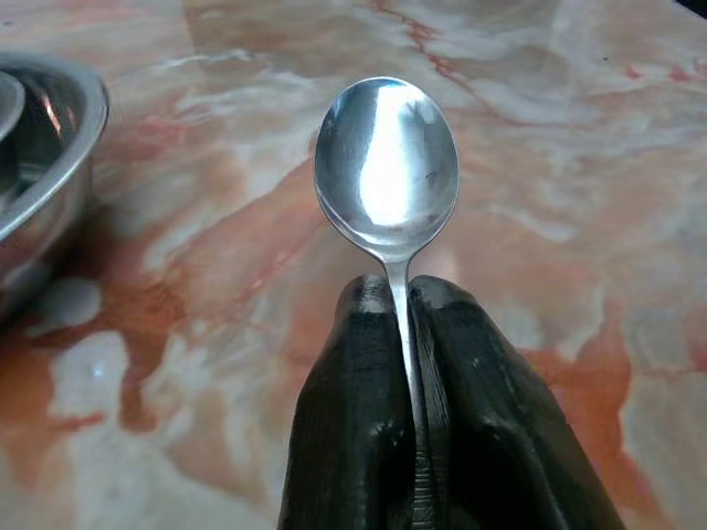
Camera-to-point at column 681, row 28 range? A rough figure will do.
30 centimetres

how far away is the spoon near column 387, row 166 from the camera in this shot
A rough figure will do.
13 centimetres

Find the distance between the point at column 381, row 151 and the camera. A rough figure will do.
13 centimetres

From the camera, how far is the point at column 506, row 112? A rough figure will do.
23 centimetres

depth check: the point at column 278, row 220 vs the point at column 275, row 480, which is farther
the point at column 278, row 220

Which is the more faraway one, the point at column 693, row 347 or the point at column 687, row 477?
the point at column 693, row 347

